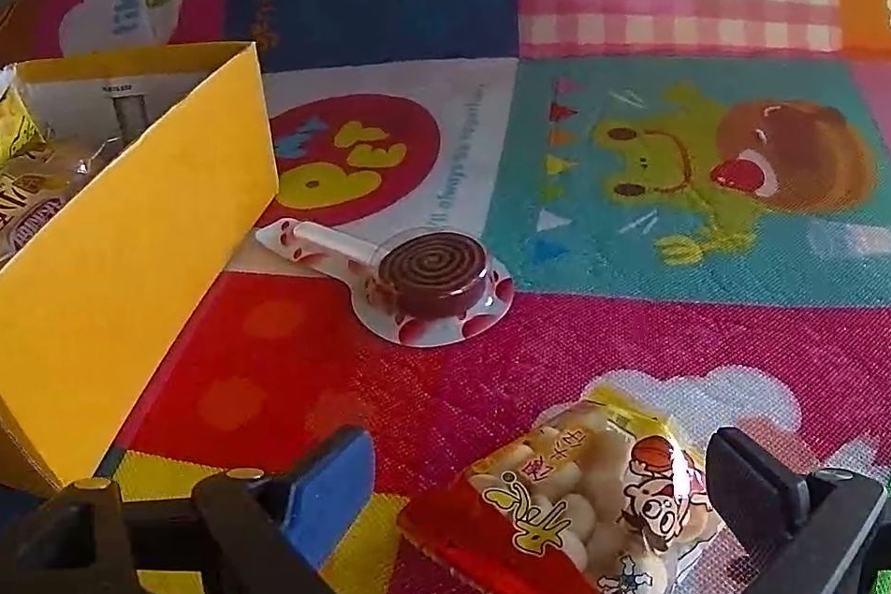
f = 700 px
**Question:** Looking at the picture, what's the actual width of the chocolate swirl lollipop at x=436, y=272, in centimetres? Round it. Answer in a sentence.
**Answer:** The breadth of the chocolate swirl lollipop at x=436, y=272 is about 4 cm.

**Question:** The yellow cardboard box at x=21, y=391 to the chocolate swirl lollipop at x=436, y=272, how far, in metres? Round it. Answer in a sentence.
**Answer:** The segment joining the yellow cardboard box at x=21, y=391 and the chocolate swirl lollipop at x=436, y=272 has a length of 0.15 m.

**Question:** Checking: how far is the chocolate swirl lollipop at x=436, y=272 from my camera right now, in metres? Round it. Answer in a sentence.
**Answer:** Looking through the camera, the chocolate swirl lollipop at x=436, y=272 is about 0.25 m away.

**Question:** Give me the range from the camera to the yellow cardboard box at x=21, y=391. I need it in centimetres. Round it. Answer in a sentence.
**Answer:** The z-distance from the camera to the yellow cardboard box at x=21, y=391 is 15 cm.

